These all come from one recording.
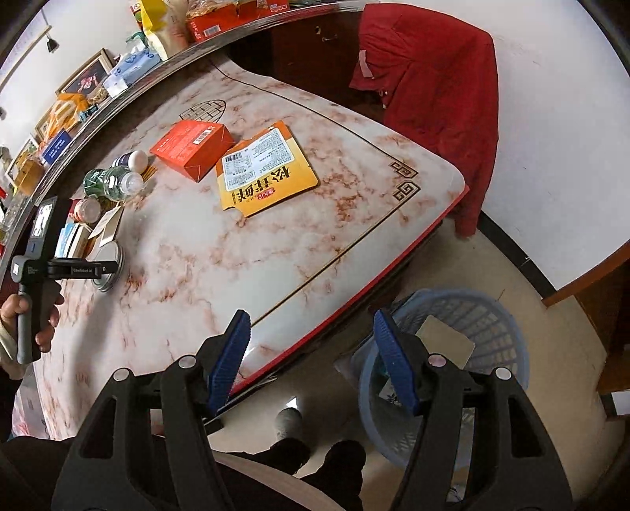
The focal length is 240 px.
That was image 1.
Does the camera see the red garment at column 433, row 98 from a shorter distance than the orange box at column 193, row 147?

no

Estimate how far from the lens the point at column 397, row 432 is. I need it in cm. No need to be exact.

25 centimeters

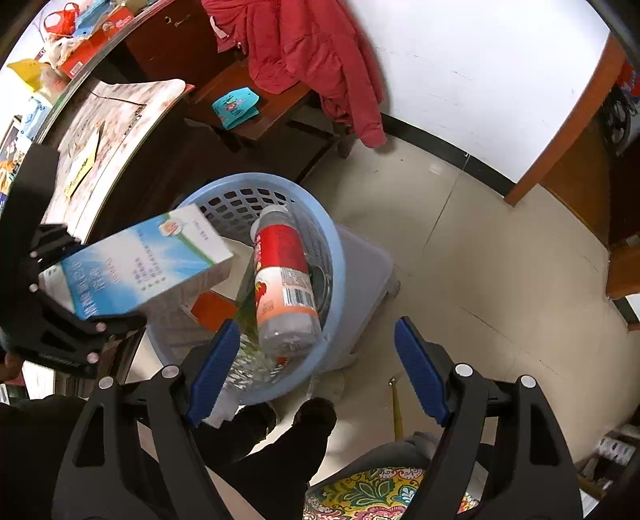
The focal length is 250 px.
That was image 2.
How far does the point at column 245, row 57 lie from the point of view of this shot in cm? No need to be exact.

71 centimeters

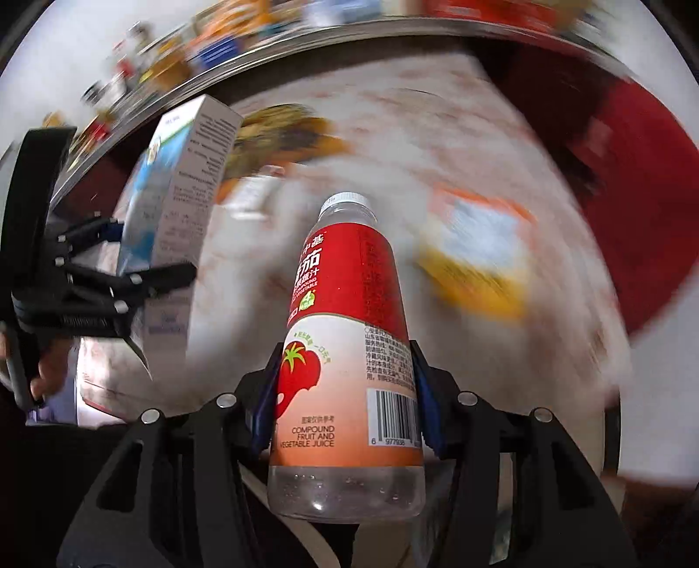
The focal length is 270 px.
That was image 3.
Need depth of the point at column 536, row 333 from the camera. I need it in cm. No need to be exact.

23 centimeters

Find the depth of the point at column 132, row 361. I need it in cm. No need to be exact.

34 centimeters

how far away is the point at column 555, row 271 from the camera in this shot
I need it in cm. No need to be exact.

25 centimeters

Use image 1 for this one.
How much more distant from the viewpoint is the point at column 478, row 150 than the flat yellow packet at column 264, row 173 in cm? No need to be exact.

24 centimeters

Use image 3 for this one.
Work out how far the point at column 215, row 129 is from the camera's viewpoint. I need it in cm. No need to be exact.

15 centimeters

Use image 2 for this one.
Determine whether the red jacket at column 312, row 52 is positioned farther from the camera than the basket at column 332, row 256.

yes

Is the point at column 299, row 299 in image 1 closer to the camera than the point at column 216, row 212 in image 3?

yes

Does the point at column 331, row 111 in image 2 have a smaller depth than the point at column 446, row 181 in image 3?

no

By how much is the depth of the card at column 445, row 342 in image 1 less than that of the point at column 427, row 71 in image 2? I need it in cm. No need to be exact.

28 centimeters

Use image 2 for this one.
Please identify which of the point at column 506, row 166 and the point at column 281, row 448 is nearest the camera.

the point at column 281, row 448

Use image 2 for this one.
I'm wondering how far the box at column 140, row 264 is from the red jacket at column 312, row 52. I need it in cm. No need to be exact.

63 centimeters

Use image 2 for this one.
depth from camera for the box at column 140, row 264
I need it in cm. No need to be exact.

16 centimeters

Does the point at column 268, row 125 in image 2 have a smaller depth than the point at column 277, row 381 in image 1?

yes

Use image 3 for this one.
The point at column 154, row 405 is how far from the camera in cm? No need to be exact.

30 centimeters

